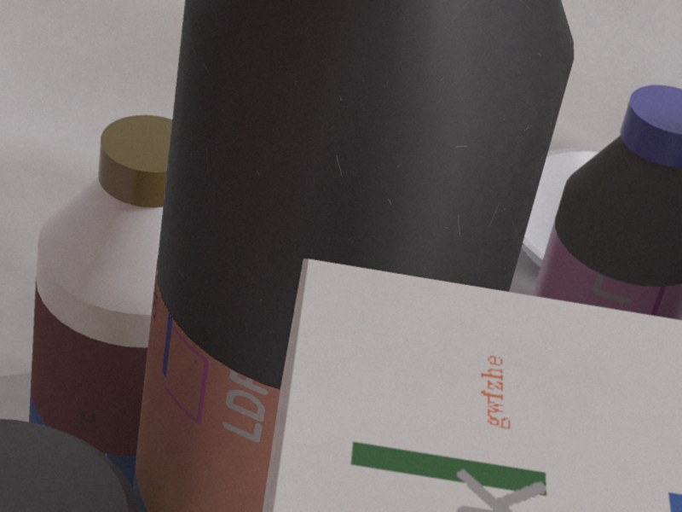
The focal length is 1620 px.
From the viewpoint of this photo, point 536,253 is 25.9 in away.
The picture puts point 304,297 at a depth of 9.3 in.
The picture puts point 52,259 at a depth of 19.5 in.
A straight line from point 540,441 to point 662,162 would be 13.2 in long.
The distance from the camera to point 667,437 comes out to 8.8 in.
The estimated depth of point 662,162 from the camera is 21.2 in.
